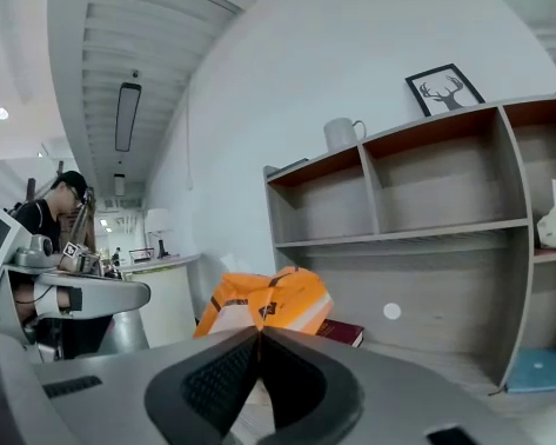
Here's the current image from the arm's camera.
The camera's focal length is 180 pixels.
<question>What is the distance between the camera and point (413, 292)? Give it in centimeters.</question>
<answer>Maybe 39.3 cm.</answer>
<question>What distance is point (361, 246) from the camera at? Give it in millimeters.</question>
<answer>About 497 mm.</answer>
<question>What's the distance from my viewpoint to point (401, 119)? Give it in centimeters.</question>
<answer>41.0 cm or so.</answer>
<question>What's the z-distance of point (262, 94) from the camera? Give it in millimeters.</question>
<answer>The camera is 786 mm from point (262, 94).</answer>
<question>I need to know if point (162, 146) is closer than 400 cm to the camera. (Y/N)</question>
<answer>Y</answer>
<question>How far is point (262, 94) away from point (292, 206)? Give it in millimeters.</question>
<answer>It comes to 597 mm.</answer>
